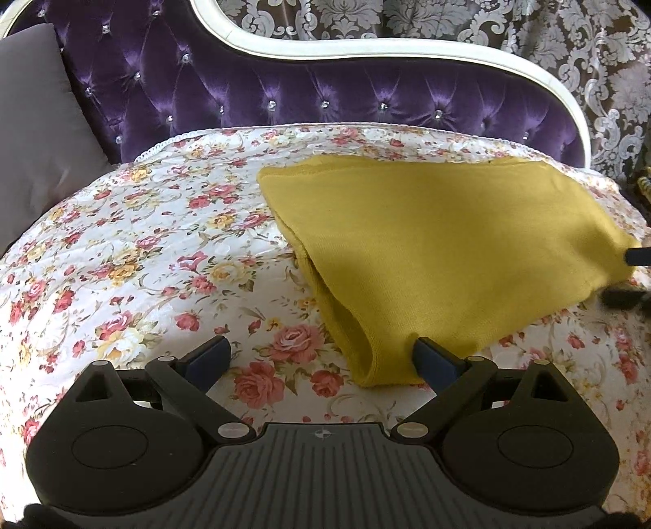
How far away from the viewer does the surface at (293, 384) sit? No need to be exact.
The distance from the camera to the surface at (293, 384) is 0.13 m.

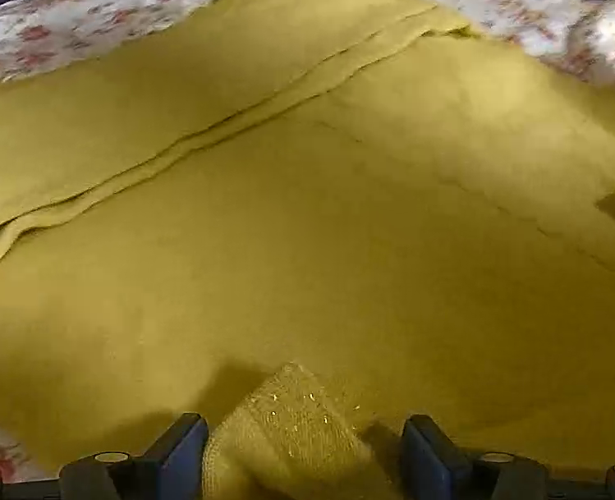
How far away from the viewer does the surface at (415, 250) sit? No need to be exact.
The distance from the camera to the surface at (415, 250) is 0.23 m.

